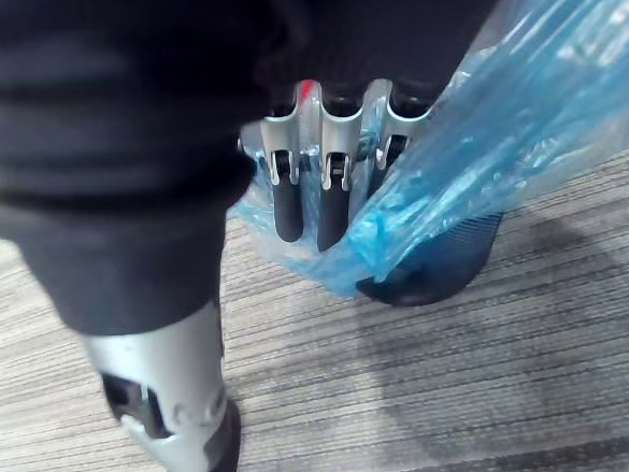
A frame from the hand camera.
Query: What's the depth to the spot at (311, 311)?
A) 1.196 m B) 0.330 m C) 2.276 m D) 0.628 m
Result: B) 0.330 m
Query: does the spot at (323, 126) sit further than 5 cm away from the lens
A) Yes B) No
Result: A) Yes
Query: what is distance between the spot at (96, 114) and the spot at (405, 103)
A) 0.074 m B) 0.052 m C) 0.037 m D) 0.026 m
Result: A) 0.074 m
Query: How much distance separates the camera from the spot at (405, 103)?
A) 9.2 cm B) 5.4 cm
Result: A) 9.2 cm
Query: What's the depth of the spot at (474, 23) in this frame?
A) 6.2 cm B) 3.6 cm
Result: A) 6.2 cm
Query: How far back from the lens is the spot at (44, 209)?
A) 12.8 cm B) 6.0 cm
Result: B) 6.0 cm
